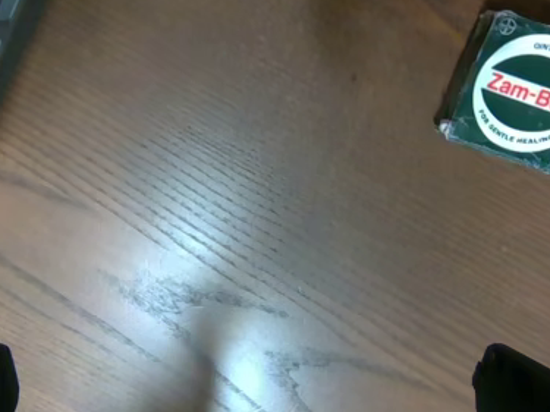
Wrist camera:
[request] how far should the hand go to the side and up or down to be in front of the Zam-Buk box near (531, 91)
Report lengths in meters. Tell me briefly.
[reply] 0.14 metres right and 0.02 metres up.
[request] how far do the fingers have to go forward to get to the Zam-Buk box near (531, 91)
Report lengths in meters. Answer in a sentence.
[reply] That'd be 0.16 metres.
